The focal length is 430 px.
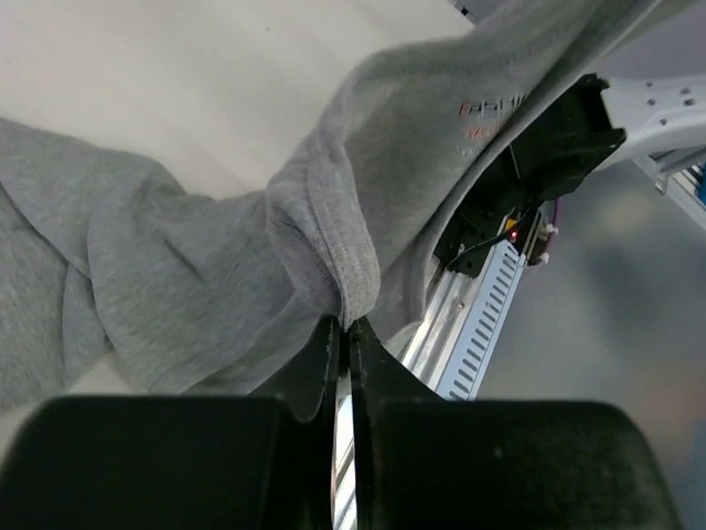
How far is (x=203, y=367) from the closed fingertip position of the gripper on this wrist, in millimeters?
172

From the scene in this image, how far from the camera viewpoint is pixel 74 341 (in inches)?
9.97

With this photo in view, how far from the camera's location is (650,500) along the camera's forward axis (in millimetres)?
30

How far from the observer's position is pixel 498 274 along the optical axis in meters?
0.446

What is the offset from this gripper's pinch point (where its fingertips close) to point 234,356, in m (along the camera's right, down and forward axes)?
(-0.079, 0.039, 0.138)

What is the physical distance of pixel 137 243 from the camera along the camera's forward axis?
0.285 m

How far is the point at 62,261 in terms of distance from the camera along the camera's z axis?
0.870 feet

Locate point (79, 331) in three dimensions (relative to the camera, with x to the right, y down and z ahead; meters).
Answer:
(-0.163, 0.037, 0.253)

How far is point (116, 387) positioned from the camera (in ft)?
0.910

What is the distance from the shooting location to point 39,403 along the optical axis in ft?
0.832

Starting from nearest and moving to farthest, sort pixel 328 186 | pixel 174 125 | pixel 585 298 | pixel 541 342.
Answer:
pixel 328 186 → pixel 174 125 → pixel 541 342 → pixel 585 298

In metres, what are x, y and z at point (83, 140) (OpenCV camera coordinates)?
(-0.189, -0.089, 0.297)

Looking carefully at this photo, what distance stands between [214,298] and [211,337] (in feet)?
0.087

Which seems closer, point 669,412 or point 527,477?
point 527,477

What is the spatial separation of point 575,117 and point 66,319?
1.265 feet

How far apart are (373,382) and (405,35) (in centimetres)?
50.3

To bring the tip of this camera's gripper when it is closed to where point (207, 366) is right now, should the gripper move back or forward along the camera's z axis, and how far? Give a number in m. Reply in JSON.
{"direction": "forward", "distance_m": 0.135}

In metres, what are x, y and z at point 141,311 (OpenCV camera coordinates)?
(-0.138, 0.028, 0.276)

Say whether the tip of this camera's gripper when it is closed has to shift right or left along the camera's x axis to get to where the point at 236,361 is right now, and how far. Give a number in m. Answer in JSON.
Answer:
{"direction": "left", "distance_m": 0.077}

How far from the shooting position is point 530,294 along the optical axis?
0.459 metres

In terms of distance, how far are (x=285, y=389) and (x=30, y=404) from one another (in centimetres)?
25.7

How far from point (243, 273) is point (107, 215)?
94 millimetres

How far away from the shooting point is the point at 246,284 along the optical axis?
0.302m

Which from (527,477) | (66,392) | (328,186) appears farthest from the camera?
(66,392)

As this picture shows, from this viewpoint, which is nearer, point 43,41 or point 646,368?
point 43,41

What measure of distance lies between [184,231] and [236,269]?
0.044 m

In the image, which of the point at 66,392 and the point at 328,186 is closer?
the point at 328,186
